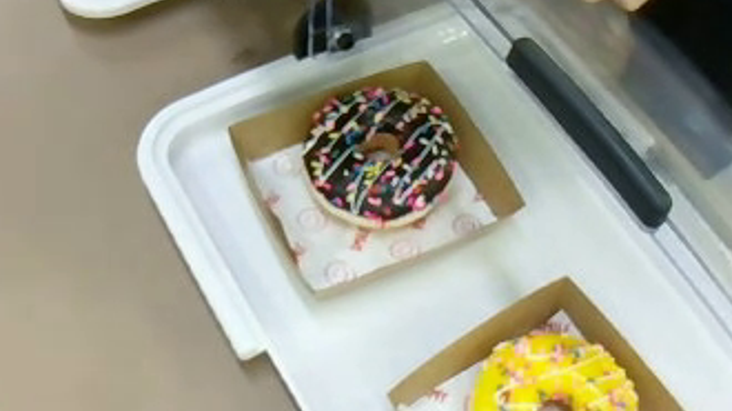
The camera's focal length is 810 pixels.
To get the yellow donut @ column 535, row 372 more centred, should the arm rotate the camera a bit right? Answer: yes
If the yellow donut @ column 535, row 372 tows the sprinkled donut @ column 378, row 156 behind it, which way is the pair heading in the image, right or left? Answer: right
